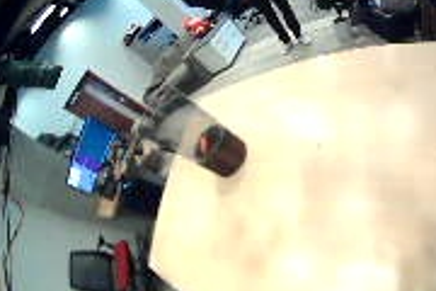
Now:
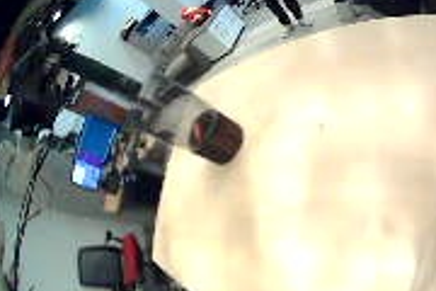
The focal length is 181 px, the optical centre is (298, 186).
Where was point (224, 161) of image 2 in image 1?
[226, 174]
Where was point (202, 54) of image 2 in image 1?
[202, 66]
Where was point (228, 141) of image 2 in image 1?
[233, 156]
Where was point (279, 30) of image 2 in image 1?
[279, 47]
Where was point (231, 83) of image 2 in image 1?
[233, 99]
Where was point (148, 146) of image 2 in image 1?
[146, 153]
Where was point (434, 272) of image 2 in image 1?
[421, 280]
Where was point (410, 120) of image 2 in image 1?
[400, 142]
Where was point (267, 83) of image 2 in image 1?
[270, 102]
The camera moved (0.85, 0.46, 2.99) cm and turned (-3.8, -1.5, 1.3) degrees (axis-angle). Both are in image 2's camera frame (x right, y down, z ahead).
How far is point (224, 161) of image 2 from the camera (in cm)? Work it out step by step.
Match in image 1: (226, 174)
Lens distortion: small
Without the rotation = (226, 174) rotated by (3.8, 1.5, -1.3) degrees = (231, 164)
Shift in x = 231 - 224 = 7 px, too small to triangulate
Depth ~ 42.6 cm
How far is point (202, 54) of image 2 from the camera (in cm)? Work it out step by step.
Match in image 1: (202, 66)
Lens distortion: too large to triangulate
Depth ~ 208.6 cm
